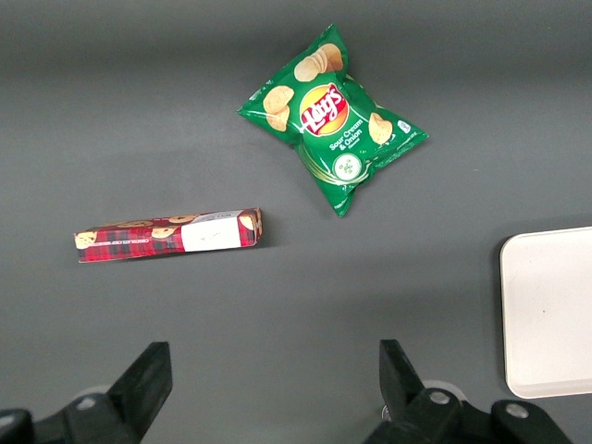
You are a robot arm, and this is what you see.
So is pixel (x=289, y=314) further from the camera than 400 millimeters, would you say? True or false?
True.
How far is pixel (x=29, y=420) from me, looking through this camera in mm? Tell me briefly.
Estimated at 100 millimeters.
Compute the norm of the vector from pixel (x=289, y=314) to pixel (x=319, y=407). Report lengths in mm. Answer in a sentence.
My estimate is 164 millimeters.
